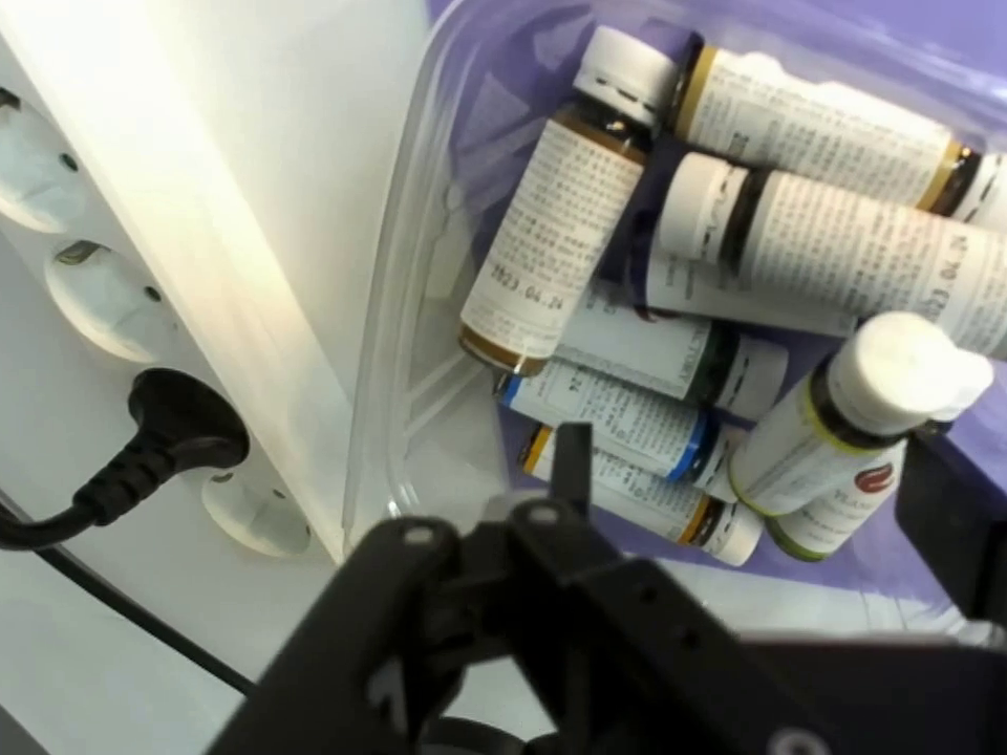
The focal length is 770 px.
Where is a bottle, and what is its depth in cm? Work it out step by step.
Position in the image: (594, 145)
Opposite edges: (492, 365), (643, 43)
Span in pixels = sqrt((643 - 492)^2 + (365 - 43)^2) = 356 px
Real span: about 7.7 cm
Depth = focal length * real span / span in pixels = 770 * 7.7 / 356 = 16.7 cm
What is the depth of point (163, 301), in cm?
21.1
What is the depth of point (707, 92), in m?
0.150
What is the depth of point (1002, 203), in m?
0.150
